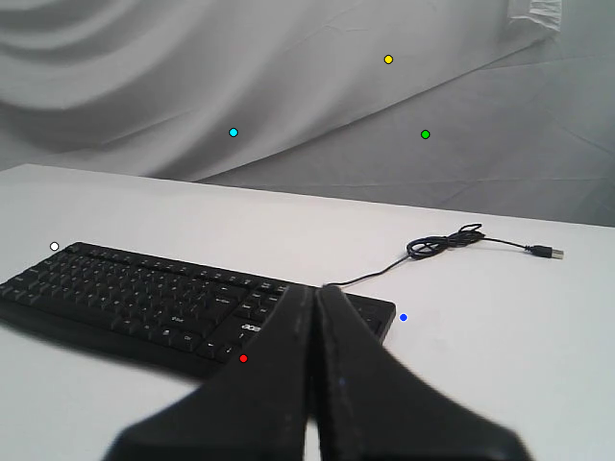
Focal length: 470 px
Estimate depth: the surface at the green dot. I'd estimate 105.1 cm.
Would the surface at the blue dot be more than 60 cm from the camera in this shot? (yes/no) no
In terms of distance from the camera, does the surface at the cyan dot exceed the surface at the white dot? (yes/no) yes
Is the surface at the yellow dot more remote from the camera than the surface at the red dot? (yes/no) yes
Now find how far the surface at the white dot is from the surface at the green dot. approx 75.6 cm
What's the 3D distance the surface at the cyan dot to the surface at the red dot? About 114.0 cm apart.
